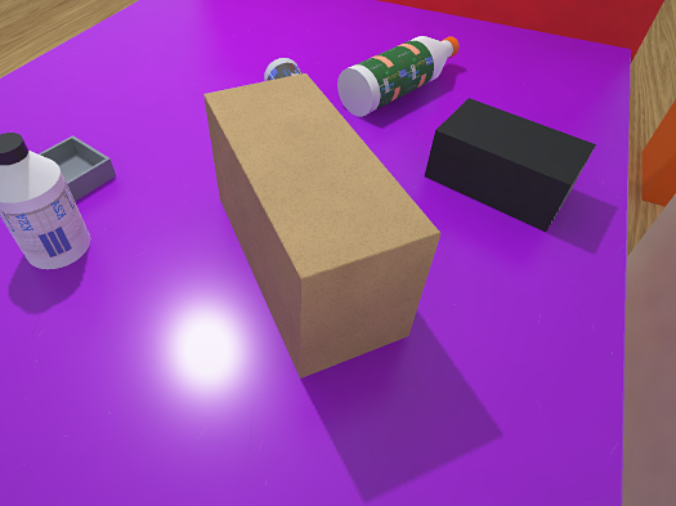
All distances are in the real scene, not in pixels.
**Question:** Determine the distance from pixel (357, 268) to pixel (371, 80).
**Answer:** 15.1in

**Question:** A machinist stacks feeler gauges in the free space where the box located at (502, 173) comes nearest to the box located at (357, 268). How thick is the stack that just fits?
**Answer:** 5.3in

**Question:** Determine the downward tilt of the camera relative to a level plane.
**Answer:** 49 deg

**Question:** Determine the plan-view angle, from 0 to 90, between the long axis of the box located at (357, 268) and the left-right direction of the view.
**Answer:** 64 deg

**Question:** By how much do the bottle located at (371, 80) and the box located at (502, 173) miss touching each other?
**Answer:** 4.1in

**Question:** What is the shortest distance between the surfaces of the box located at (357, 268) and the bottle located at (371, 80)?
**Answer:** 5.7in

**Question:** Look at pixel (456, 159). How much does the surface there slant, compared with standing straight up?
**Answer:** 0 deg

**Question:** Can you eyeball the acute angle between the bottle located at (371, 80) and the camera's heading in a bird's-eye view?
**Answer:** 42 deg

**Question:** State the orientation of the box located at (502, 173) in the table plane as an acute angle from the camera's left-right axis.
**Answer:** 35 deg

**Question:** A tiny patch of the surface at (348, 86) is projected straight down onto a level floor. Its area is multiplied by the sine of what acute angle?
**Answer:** 0 deg

